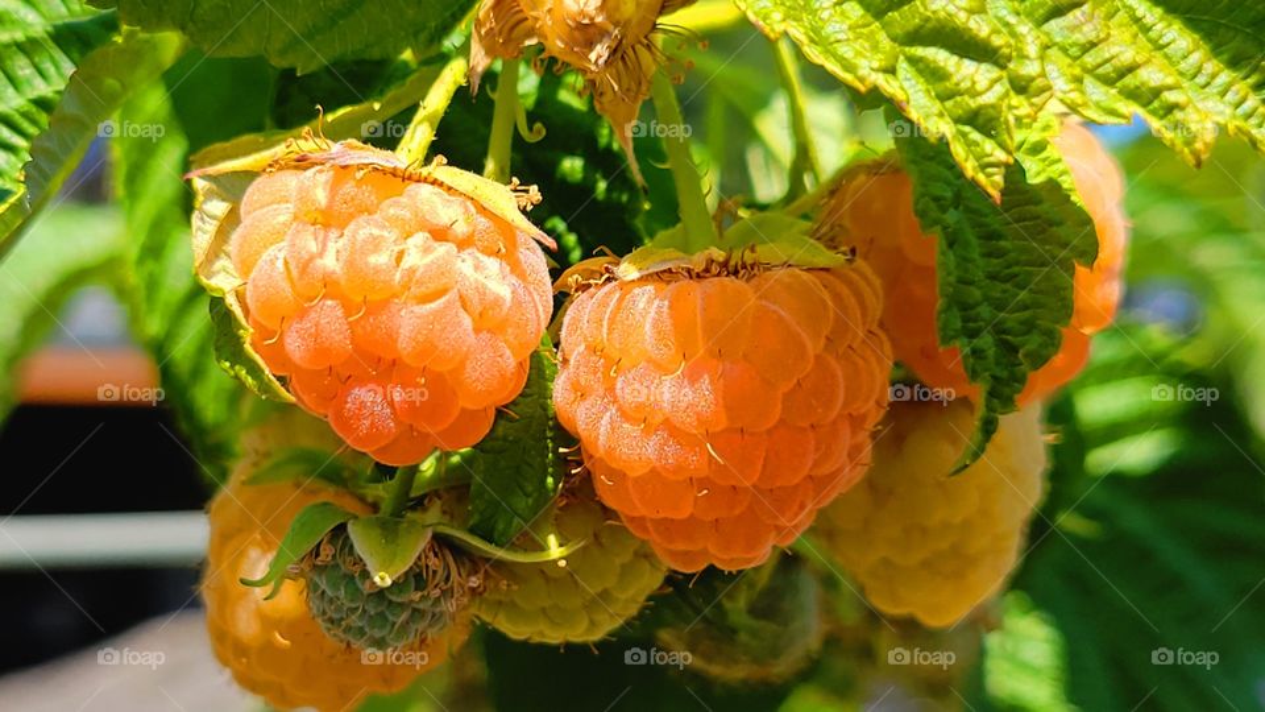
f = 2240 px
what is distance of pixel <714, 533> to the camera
13.2 centimetres
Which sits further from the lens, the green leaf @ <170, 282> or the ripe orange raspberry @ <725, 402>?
the green leaf
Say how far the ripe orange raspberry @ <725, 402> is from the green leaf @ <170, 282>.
5.2 centimetres
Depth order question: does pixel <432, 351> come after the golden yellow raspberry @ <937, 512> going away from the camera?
no
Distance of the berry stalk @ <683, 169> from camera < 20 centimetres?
yes
